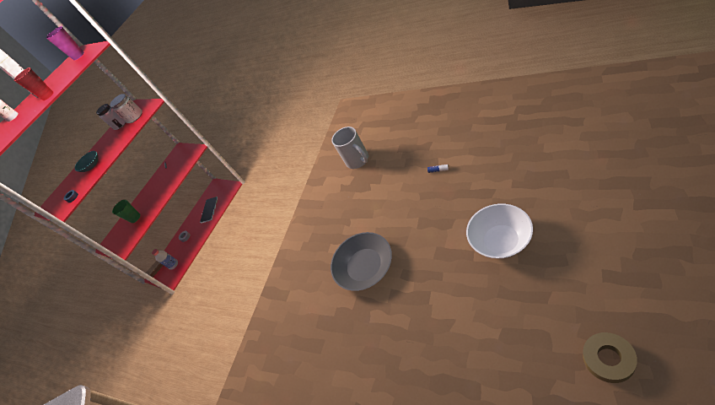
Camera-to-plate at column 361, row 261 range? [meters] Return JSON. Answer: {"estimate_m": 0.960}
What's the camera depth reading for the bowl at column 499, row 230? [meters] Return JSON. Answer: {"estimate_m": 0.873}
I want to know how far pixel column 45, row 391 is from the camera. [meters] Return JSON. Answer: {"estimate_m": 1.970}
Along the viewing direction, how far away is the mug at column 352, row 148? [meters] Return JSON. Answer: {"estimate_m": 1.094}
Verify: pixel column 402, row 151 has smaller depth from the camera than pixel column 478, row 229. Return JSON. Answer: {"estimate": false}
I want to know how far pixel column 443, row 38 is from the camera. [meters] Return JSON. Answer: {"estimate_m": 2.399}
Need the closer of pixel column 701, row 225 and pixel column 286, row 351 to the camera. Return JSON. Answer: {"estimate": "pixel column 701, row 225"}
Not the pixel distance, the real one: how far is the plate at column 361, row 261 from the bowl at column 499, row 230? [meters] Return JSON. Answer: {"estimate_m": 0.303}
